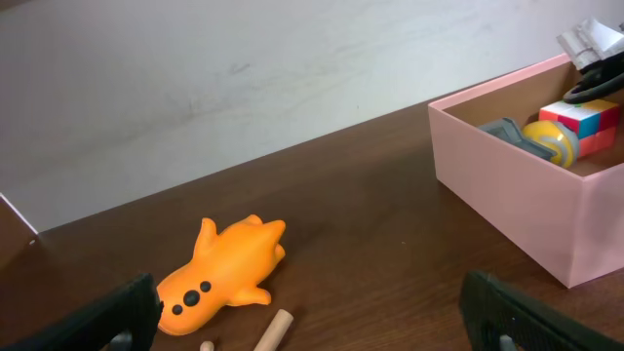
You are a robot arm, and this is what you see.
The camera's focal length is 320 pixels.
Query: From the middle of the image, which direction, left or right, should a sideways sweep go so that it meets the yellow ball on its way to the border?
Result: Right.
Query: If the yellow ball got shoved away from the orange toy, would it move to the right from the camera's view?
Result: Yes.
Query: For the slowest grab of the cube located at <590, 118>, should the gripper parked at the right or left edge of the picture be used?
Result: Left.
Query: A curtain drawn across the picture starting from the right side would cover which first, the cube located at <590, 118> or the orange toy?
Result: The cube.
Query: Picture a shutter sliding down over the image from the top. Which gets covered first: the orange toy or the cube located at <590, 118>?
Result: The cube.
